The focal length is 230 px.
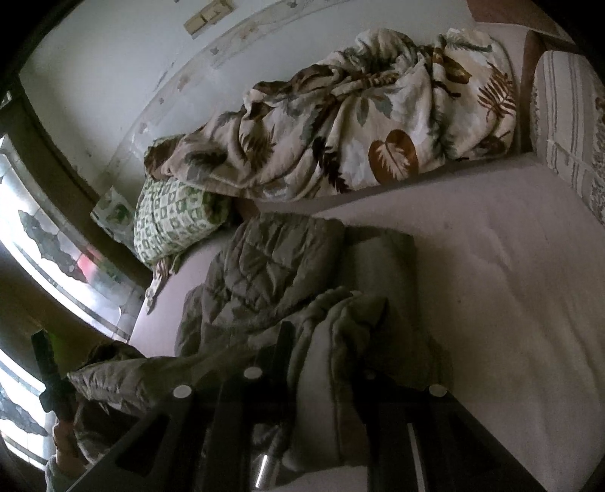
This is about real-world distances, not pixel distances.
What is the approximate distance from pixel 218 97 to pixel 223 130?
208mm

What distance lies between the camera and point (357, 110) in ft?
1.32

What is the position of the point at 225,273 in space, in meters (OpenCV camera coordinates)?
(-0.139, 0.010, 0.399)

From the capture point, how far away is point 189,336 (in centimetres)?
38.8

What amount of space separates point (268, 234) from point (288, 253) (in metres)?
0.06

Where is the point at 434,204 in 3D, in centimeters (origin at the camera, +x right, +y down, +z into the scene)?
(25.0, -12.3, 39.6)

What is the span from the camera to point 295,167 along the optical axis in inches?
19.18

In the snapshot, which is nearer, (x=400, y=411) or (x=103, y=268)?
(x=400, y=411)

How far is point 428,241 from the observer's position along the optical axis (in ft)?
1.17

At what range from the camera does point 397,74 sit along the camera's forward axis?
1.254 feet

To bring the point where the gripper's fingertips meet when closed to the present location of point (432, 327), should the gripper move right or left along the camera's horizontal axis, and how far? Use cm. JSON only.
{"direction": "right", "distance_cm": 16.7}

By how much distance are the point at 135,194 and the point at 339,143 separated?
41.34 inches

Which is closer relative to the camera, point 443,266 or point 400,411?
point 400,411

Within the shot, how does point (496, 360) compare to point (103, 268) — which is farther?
point (103, 268)

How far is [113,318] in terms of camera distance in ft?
2.98

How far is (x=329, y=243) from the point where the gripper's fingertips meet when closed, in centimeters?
20.8

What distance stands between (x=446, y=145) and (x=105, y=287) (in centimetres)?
145.6

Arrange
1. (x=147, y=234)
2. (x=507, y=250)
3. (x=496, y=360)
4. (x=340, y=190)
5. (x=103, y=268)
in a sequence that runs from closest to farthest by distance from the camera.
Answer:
(x=496, y=360), (x=507, y=250), (x=340, y=190), (x=147, y=234), (x=103, y=268)

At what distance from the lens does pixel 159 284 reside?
0.72m

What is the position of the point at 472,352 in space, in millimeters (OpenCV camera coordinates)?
(207, 104, 223)

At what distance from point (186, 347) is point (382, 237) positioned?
0.37 metres

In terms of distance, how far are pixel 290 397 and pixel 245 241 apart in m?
0.34

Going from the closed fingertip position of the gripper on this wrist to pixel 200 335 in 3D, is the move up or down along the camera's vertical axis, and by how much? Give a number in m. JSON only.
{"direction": "down", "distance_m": 0.085}

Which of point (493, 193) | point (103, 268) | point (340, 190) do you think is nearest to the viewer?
point (493, 193)

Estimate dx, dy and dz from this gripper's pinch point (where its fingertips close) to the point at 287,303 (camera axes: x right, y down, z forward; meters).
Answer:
(-0.022, 0.007, 0.162)

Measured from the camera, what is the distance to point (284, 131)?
48.3 centimetres

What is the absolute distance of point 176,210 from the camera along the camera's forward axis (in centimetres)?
54.9
